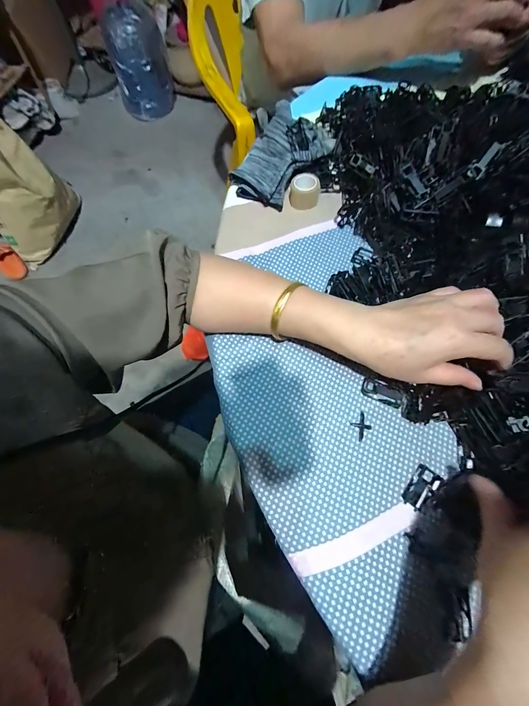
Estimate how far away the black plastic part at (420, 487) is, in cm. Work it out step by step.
Edge pixels: (433, 470), (410, 505)
Physical size ~ 3.8 cm
Apparent size = sqrt((433 - 410)**2 + (505 - 470)**2) = 42 px
Focal length ~ 290 px
Depth = focal length * physical size / apparent size = 290 * 3.8 / 42 = 26.2 cm
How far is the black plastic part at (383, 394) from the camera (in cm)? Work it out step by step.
Edge pixels: (362, 384), (403, 399)
Physical size ~ 4.5 cm
Apparent size = sqrt((403 - 362)**2 + (399 - 384)**2) = 44 px
Depth = focal length * physical size / apparent size = 290 * 4.5 / 44 = 29.7 cm
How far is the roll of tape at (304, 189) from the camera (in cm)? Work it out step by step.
Edge pixels: (304, 173), (304, 210)
Physical size ~ 4.8 cm
Apparent size = 210 - 173 = 37 px
Depth = focal length * physical size / apparent size = 290 * 4.8 / 37 = 37.6 cm
